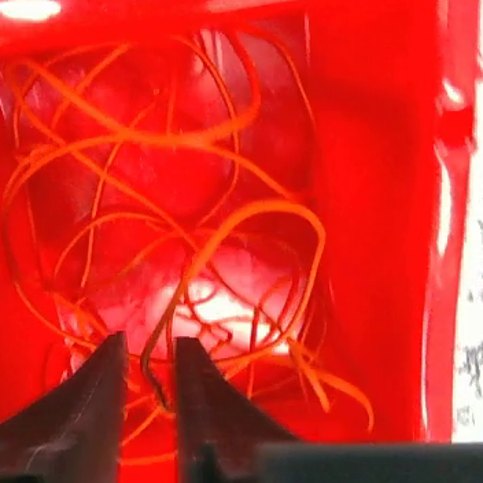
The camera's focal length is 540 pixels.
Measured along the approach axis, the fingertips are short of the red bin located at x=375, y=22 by 0.035 m.
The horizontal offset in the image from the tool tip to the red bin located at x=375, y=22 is 0.049 m right.
